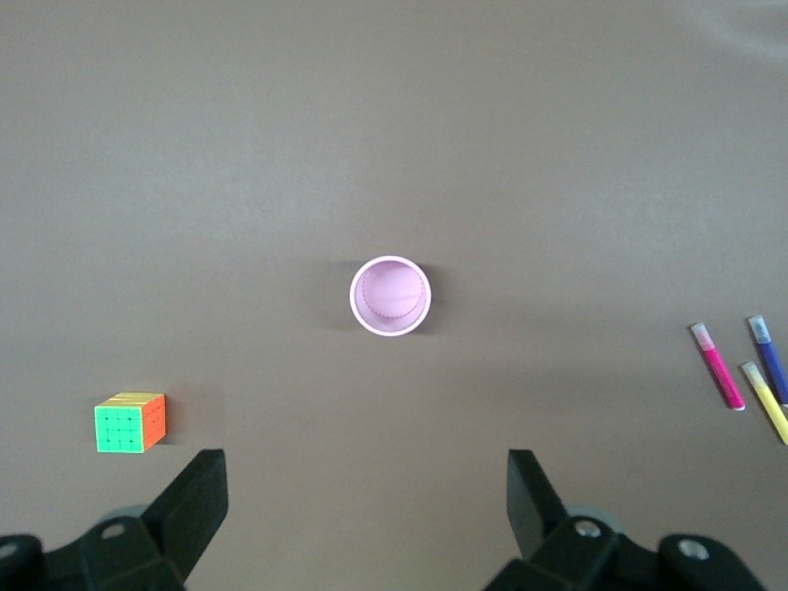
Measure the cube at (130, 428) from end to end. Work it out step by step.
Real size ≈ 7.7 cm
Edges: (130, 393), (130, 452)
Size in pixels = 452 - 393 = 59 px
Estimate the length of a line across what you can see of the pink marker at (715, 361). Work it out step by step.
Real size ≈ 13.1 cm
Edges: (696, 323), (739, 409)
Size in pixels = √((739 - 696)² + (409 - 323)²) = 96 px
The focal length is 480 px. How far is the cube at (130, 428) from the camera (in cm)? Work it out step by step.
Depth = focal length · real size / size in pixels = 480 · 7.7 / 59 = 62.6 cm
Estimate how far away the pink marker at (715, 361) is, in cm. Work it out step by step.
Depth = focal length · real size / size in pixels = 480 · 13.1 / 96 = 65.5 cm
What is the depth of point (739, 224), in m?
0.614
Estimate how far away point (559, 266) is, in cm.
62.3
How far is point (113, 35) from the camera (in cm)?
59.4
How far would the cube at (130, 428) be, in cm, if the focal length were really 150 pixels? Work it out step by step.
Depth = focal length · real size / size in pixels = 150 · 7.7 / 59 = 19.6 cm
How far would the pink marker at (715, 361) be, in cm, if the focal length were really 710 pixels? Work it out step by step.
Depth = focal length · real size / size in pixels = 710 · 13.1 / 96 = 96.9 cm
